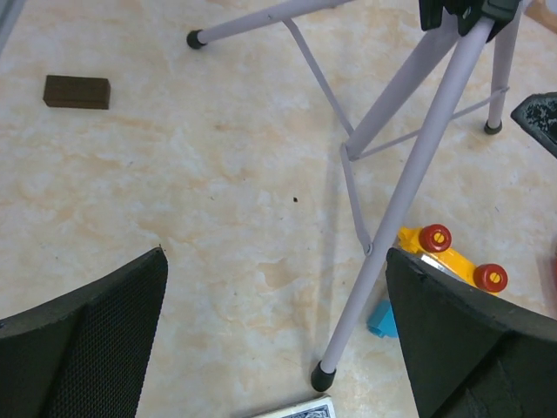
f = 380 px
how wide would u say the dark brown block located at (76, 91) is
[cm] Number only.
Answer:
3.1
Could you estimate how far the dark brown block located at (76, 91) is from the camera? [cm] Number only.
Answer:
38.1
